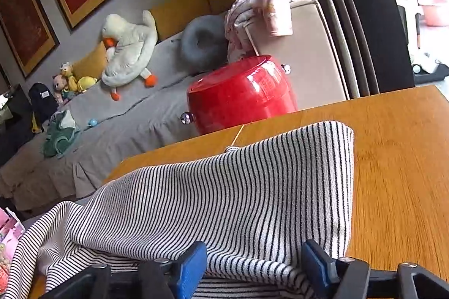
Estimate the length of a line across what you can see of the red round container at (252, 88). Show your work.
Physical size ≈ 24.3 cm
Opposite edges: (188, 105), (288, 80)
Size in pixels = sqrt((288 - 188)^2 + (105 - 80)^2) = 103 px
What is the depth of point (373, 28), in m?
1.078
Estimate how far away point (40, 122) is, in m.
2.023
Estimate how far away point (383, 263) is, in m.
0.148
